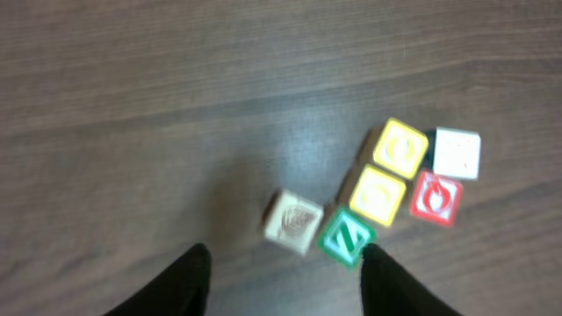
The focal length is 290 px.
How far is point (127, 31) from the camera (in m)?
0.21
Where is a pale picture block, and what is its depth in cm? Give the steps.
Location: (295, 215)
Edges: (282, 245), (303, 198)
Apparent size = √((303 - 282)² + (245 - 198)²) = 51 px
Physical size ≈ 3.2 cm
Distance = focal length × physical size / apparent size = 290 × 3.2 / 51 = 18.2 cm
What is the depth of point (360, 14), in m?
0.22
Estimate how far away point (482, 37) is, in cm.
22.4
